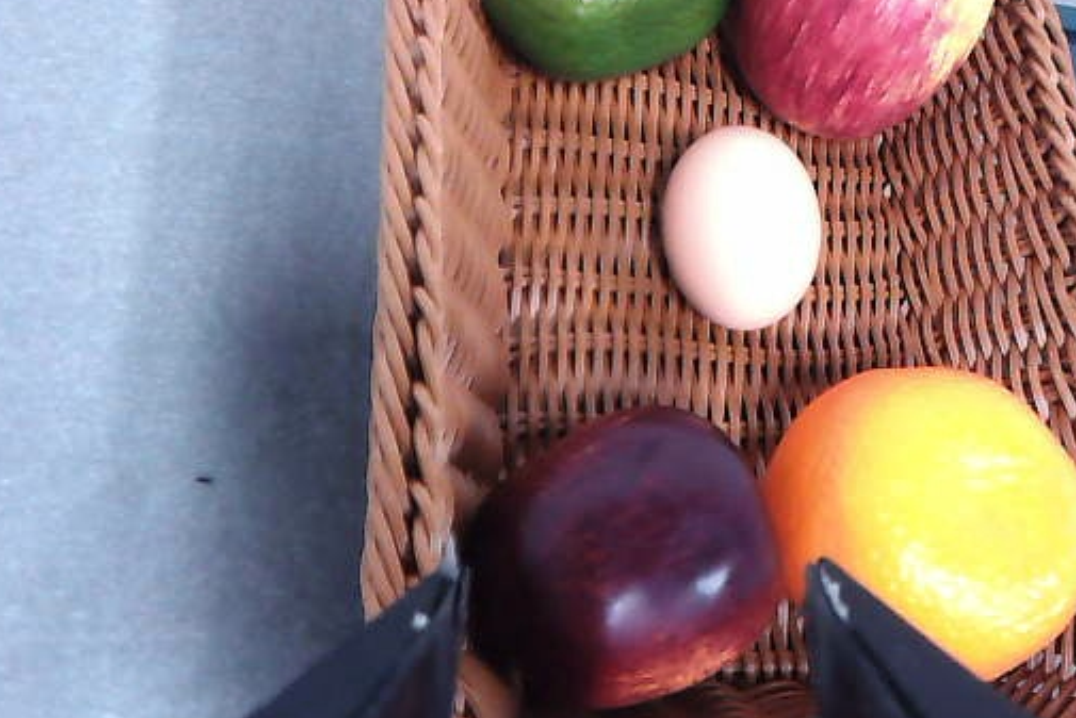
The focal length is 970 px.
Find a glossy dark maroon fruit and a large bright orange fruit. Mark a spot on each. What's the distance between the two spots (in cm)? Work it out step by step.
Glossy dark maroon fruit: pixel (625, 563), depth ≈ 19.0 cm
Large bright orange fruit: pixel (923, 478), depth ≈ 21.8 cm
Difference in the image plane ≈ 6.8 cm
Depth difference = 21.8 − 19.0 = 2.8 cm
Total distance = √(difference in the image plane² + depth difference²) = √(6.8² + 2.8²) = 7.4 cm
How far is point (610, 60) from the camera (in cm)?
27.6
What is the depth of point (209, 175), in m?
0.27
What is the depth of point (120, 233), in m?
0.26
